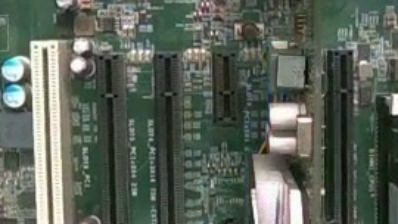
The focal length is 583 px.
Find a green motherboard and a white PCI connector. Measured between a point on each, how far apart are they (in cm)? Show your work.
Green motherboard: at (217, 37), depth ~ 21.0 cm
White PCI connector: at (49, 155), depth ~ 19.8 cm
Gap across the image ~ 7.0 cm
Depth gap = 21.0 - 19.8 = 1.2 cm
Straight-line distance = sqrt(gap across the image**2 + depth gap**2) = sqrt(7.0**2 + 1.2**2) = 7.1 cm
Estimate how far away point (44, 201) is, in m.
0.198
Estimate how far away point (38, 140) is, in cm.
19.6
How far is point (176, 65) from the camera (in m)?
0.207
